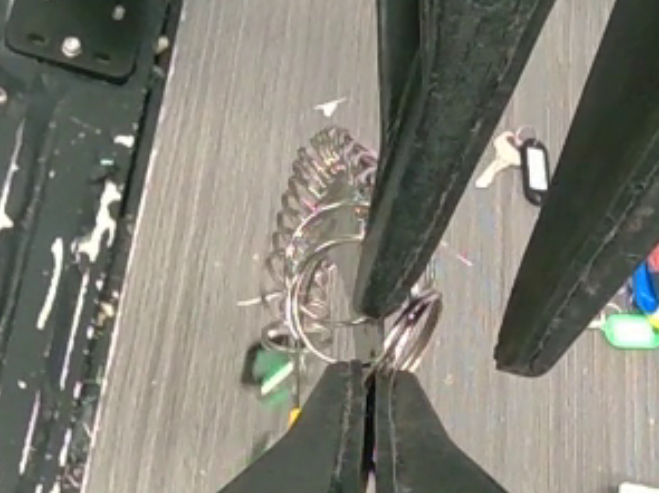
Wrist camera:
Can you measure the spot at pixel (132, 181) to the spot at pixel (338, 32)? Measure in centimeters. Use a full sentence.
The spot at pixel (338, 32) lies at a distance from the spot at pixel (132, 181) of about 17.1 cm.

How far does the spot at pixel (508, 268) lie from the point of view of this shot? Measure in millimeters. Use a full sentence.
Along the camera's viewing axis, the spot at pixel (508, 268) is 559 mm out.

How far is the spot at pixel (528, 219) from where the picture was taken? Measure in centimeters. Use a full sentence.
The estimated depth of the spot at pixel (528, 219) from the camera is 57.8 cm.

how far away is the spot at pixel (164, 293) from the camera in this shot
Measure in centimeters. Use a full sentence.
Along the camera's viewing axis, the spot at pixel (164, 293) is 48.1 cm out.

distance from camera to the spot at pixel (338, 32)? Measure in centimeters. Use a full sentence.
The spot at pixel (338, 32) lies at roughly 57.8 cm from the camera.

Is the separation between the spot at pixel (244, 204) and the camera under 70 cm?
Yep.

